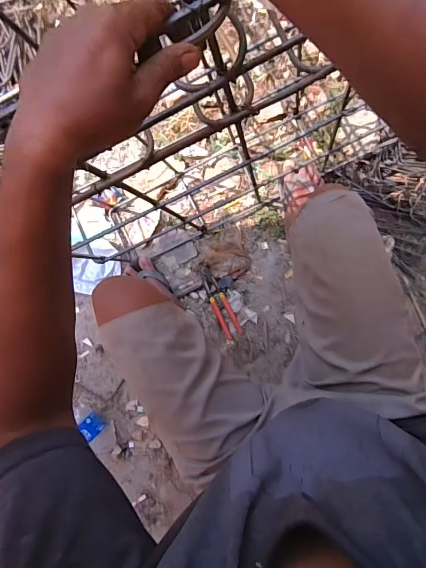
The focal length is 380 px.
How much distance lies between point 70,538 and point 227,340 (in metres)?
0.752

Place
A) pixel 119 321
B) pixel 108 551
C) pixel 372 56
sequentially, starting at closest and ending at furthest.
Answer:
pixel 372 56
pixel 108 551
pixel 119 321

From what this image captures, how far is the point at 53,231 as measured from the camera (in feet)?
0.921

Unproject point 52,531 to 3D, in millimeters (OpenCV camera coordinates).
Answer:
(-110, 170, 259)

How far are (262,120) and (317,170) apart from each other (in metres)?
0.219

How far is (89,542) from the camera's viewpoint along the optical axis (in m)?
0.264

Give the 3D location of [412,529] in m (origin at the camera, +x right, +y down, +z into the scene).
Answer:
(0.109, 0.135, 0.207)

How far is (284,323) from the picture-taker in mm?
1008

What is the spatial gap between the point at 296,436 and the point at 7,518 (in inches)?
11.07

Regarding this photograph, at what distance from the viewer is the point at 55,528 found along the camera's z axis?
260mm

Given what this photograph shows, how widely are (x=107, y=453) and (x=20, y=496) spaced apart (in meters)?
0.757

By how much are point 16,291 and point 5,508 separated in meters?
0.155

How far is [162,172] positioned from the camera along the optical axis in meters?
1.044

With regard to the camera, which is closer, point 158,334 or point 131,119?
point 131,119

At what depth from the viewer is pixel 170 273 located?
105.5cm

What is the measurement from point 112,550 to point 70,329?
0.173 m

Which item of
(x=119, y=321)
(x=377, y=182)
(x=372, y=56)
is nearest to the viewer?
(x=372, y=56)

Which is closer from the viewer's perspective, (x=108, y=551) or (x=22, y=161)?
(x=22, y=161)

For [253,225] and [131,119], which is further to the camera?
[253,225]

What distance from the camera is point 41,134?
0.789 feet

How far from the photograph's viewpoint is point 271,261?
1027mm

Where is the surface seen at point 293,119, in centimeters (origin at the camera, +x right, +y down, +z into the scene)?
(22.1, -44.8, 103.1)

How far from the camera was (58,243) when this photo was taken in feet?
0.959
